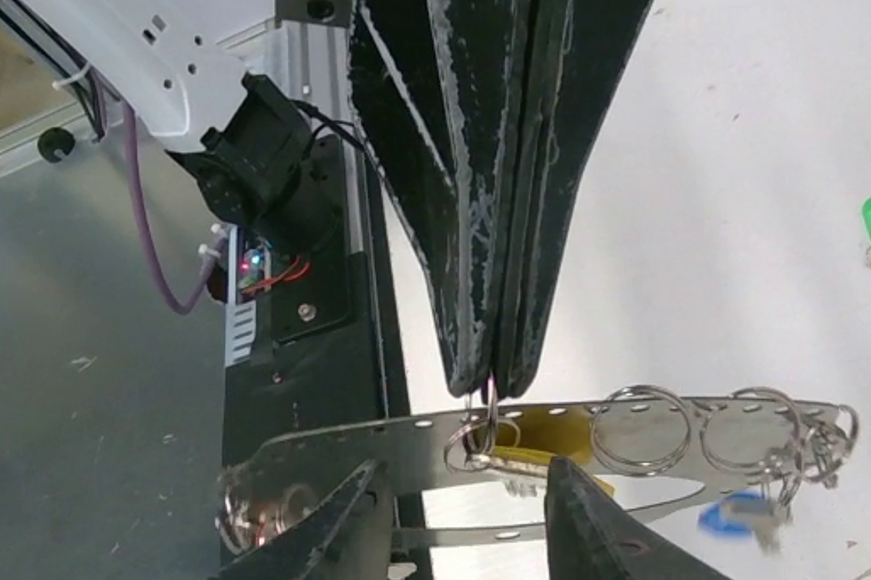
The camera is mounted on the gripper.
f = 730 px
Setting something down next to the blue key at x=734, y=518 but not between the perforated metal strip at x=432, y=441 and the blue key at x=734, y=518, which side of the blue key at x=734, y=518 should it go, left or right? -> right
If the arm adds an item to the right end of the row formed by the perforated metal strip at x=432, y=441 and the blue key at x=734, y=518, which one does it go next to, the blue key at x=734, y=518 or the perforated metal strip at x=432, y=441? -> the blue key
